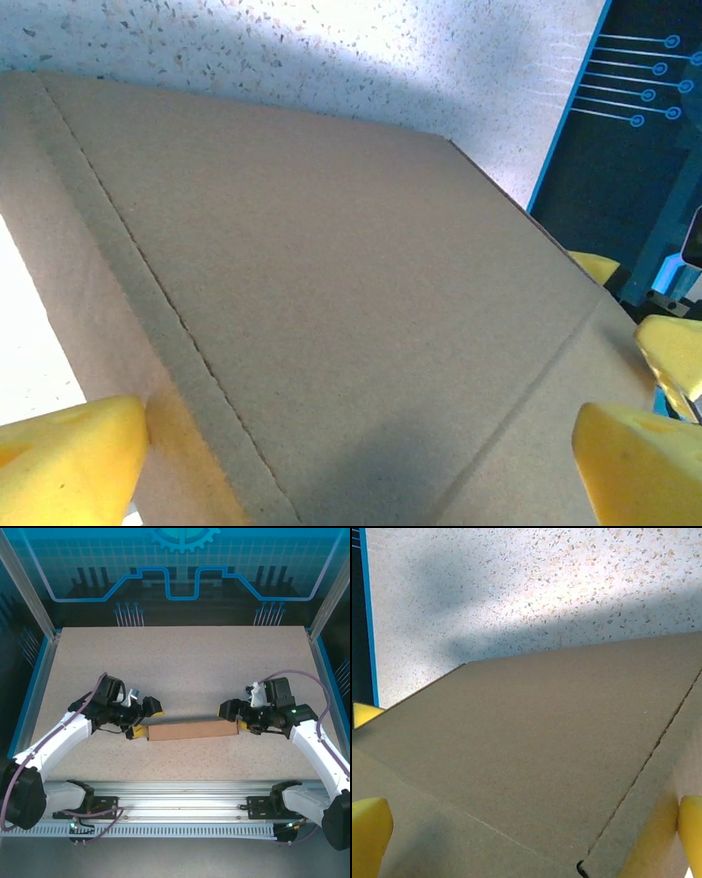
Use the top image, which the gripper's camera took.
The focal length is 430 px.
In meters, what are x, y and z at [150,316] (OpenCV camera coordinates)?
(-0.043, 0.012, 0.091)

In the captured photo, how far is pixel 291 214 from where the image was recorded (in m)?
0.145

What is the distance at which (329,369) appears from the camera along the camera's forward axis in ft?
0.349

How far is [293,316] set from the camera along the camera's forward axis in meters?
0.112

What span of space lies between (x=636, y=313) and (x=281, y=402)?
31.1cm

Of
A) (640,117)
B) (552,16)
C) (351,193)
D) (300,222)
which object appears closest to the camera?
(300,222)

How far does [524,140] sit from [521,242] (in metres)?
0.352

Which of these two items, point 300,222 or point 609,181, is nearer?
point 300,222

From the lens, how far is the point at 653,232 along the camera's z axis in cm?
63.8

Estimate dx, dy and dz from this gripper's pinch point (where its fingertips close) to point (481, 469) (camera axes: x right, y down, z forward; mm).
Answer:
(32, 19, 16)

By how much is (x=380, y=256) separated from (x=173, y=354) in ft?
0.283

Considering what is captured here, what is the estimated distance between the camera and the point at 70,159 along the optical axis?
0.361 feet

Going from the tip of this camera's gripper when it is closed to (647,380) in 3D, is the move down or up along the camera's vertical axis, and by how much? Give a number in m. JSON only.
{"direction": "down", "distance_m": 0.026}

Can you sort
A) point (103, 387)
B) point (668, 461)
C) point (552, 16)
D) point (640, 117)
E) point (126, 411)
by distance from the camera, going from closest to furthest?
point (668, 461), point (126, 411), point (103, 387), point (552, 16), point (640, 117)

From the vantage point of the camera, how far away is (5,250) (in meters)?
0.153

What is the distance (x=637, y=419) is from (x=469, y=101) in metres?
0.361

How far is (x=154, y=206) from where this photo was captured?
114mm

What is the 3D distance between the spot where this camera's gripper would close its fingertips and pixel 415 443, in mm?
20

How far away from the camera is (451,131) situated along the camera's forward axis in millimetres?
382

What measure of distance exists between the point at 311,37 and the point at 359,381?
0.189 m

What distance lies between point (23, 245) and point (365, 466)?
123 mm

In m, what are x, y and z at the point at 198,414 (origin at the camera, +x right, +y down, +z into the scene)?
(-0.029, 0.029, 0.081)

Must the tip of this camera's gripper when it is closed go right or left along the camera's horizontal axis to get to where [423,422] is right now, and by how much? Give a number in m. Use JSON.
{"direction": "right", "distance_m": 0.017}

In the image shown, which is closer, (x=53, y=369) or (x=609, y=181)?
(x=53, y=369)

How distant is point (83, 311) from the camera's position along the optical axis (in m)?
0.109

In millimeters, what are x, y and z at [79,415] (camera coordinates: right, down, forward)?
(-50, 28, 78)
